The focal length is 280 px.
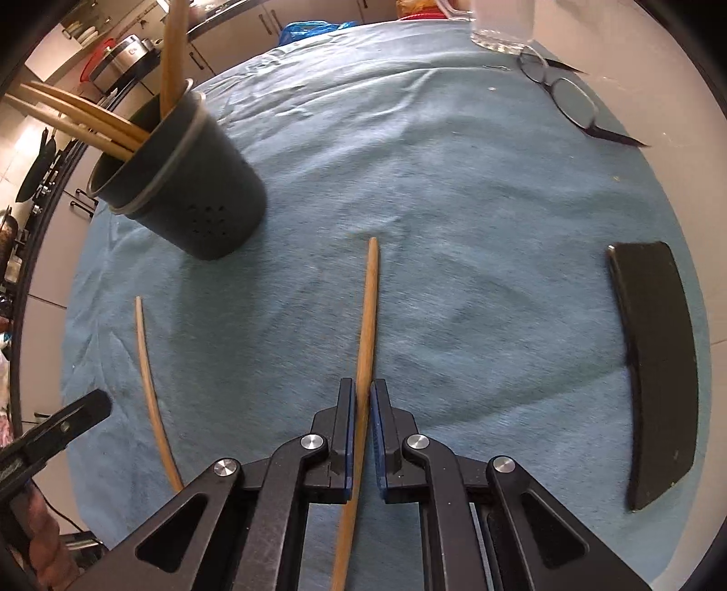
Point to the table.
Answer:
(672, 150)

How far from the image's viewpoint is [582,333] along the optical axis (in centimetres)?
11.1

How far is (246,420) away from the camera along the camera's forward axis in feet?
0.458

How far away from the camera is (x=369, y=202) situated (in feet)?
0.509

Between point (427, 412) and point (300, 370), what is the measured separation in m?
0.067

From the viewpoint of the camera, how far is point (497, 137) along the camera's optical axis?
148 millimetres

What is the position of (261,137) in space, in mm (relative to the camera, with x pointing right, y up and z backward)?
(-84, 153, -197)

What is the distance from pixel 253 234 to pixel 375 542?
0.196 metres

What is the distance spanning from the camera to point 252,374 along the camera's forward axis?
14.5cm

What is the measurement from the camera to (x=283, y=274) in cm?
15.6

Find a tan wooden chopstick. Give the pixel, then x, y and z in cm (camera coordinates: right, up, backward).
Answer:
(366, 327), at (0.4, -0.6, -13.5)

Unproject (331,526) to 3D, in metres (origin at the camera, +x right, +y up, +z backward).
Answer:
(-0.014, -0.111, -0.115)

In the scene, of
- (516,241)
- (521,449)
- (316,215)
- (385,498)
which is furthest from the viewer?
(316,215)

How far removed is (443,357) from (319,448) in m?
0.075

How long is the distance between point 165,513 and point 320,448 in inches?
1.97

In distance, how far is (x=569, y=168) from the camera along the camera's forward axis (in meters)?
0.131

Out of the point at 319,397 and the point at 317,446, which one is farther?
the point at 319,397

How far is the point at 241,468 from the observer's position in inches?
2.62
